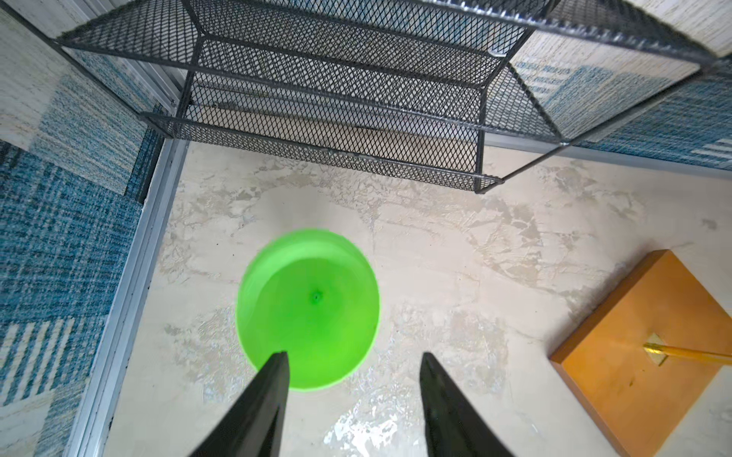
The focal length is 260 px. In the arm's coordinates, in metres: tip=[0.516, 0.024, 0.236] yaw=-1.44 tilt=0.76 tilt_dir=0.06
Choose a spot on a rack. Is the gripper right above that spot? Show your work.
Rack: at (377, 86)
Going straight down, the gripper lands at: (342, 345)
Error right in the picture ≈ 0.045 m
Error up in the picture ≈ 0.250 m
Picture right, in the arm's axes = (cos(yaw), sin(yaw)) = (cos(-1.44), sin(-1.44)) = (0.130, -0.991)
Picture up, in the arm's axes = (-sin(yaw), cos(yaw)) = (0.991, 0.130)
Move = error right × picture right + error up × picture up = 0.045 × (0.130, -0.991) + 0.250 × (0.991, 0.130) = (0.254, -0.012) m
New position = tip + move = (0.516, 0.024) + (0.254, -0.012) = (0.770, 0.012) m
Length of the move = √(0.254² + (-0.012)²) = 0.254 m
Lined up (within 0.02 m)? 0.254 ≥ 0.02, so no
